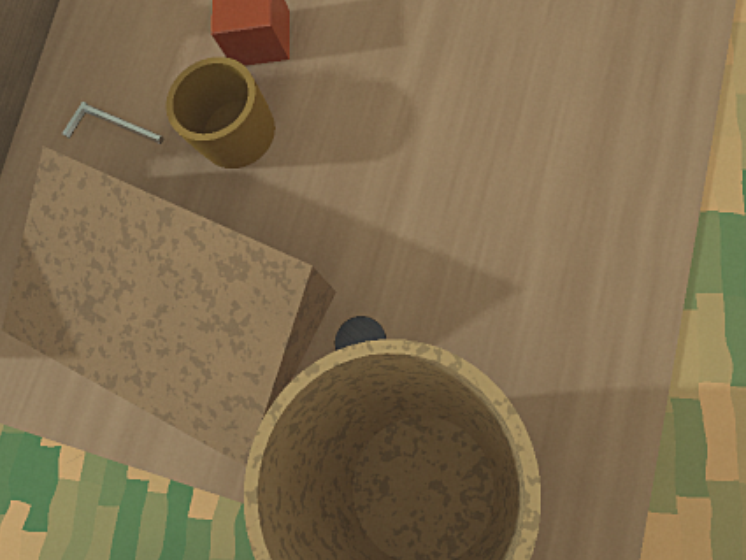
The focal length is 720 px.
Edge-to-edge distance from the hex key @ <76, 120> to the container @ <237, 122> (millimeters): 15
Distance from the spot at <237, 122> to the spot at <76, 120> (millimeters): 89
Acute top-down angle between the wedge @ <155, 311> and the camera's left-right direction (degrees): 27
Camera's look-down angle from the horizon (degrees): 71
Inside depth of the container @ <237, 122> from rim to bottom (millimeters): 26
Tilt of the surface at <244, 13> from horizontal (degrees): 0
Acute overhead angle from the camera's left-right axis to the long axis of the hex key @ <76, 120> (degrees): 27
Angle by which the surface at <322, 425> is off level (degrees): 83
